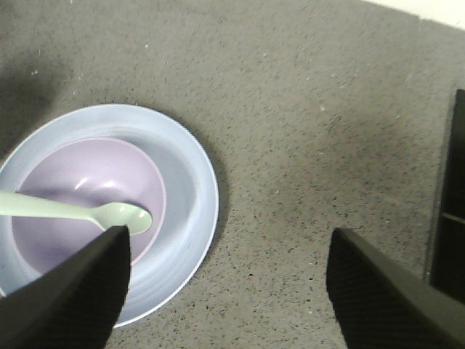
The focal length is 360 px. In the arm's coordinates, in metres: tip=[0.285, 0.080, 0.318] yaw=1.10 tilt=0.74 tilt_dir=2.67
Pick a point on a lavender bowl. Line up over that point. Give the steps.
Lavender bowl: pixel (91, 172)
Going straight down, the gripper lands at: (226, 285)
Offset right in the picture ≈ -0.140 m
Offset up in the picture ≈ 0.107 m
Picture right, in the arm's axes = (cos(yaw), sin(yaw)) = (cos(1.10), sin(1.10)) = (0.454, 0.891)
Picture up, in the arm's axes = (-sin(yaw), cos(yaw)) = (-0.891, 0.454)
Move = offset right × picture right + offset up × picture up = -0.140 × (0.454, 0.891) + 0.107 × (-0.891, 0.454) = (-0.159, -0.076) m
New position = tip + move = (0.285, 0.080) + (-0.159, -0.076) = (0.126, 0.004) m
Length of the move = √((-0.159)² + (-0.076)²) = 0.176 m
Lined up already (within 0.02 m)? 0.176 ≥ 0.02, so no
